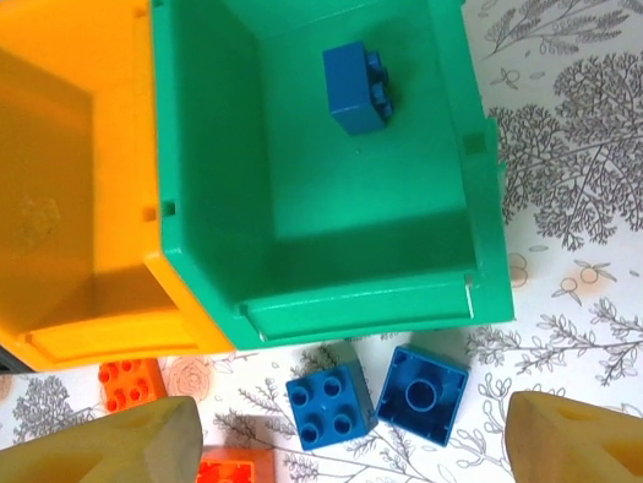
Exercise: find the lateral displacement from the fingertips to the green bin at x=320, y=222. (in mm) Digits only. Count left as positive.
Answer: 14
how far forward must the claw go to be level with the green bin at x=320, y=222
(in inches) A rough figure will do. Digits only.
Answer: 6
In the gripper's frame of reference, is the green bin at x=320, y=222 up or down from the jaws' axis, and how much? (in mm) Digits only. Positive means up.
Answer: -25
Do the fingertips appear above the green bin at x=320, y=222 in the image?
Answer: no
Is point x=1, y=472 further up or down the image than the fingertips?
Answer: down
